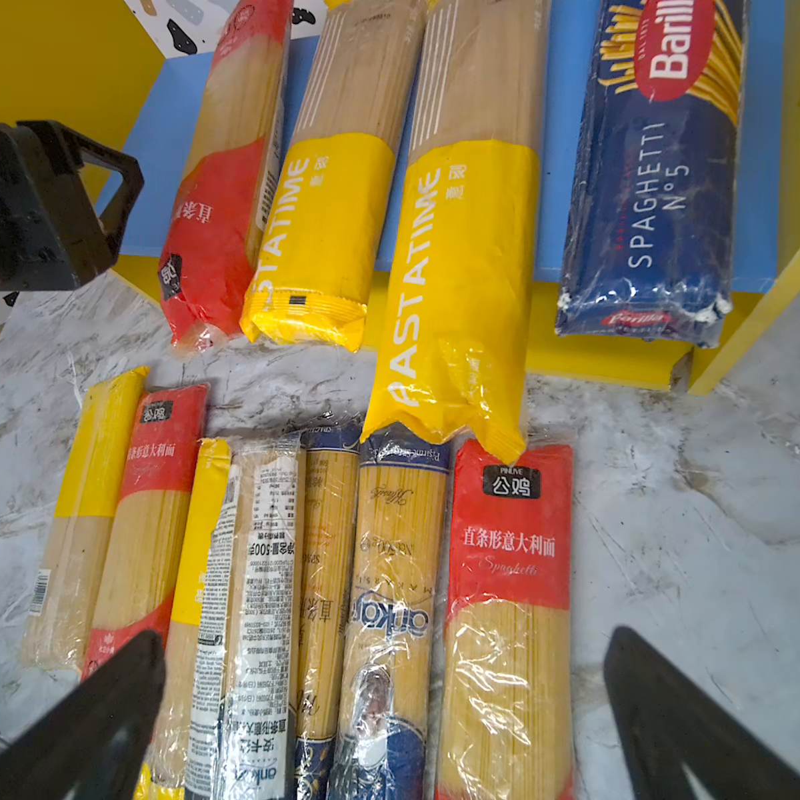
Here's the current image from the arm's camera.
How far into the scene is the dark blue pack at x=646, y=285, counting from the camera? Roughly 18.2 cm.
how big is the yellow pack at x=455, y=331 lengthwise Roughly 15.3 cm.
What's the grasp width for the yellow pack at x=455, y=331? Roughly 7.1 cm.
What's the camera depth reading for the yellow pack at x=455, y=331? Roughly 20.7 cm.
